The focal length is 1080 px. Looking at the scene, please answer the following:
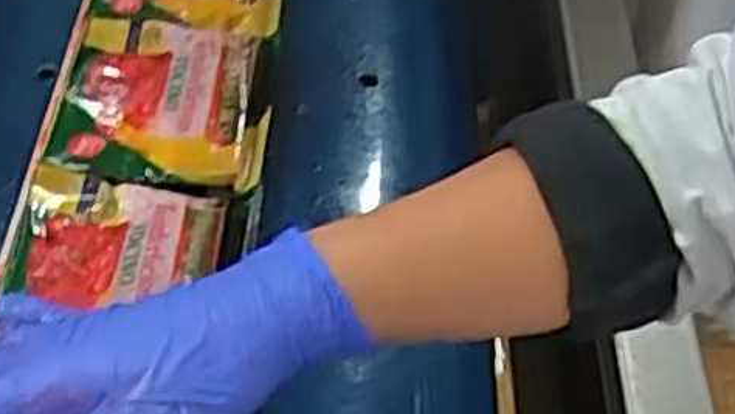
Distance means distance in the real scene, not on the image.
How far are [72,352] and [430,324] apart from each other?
126 millimetres

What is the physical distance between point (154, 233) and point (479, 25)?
0.69 metres

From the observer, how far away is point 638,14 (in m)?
1.11

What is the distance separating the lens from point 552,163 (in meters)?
0.39

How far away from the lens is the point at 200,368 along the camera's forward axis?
13.88 inches

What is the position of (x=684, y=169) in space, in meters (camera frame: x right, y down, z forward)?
(0.111, -0.013, 0.387)

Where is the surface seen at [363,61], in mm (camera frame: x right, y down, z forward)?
(-3, -103, 762)

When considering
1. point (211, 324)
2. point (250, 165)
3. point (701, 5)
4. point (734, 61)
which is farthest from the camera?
point (701, 5)

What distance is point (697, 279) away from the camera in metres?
0.40

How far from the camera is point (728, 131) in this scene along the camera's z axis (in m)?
0.39

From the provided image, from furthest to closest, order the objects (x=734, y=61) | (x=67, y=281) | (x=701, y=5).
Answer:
1. (x=701, y=5)
2. (x=67, y=281)
3. (x=734, y=61)

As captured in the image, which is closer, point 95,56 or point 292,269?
point 292,269

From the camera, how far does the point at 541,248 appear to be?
1.266ft

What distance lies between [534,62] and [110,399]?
1.00m

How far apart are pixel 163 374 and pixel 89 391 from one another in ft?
0.09

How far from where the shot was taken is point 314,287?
36.6cm

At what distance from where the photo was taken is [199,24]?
0.75 meters

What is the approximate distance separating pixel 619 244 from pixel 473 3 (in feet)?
2.76

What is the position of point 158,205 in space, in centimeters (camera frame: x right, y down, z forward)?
(-12.3, -0.1, 63.1)

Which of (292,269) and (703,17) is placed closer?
(292,269)

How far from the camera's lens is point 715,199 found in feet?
1.26

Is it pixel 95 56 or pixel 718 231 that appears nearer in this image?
pixel 718 231

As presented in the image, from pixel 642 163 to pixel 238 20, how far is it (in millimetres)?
427
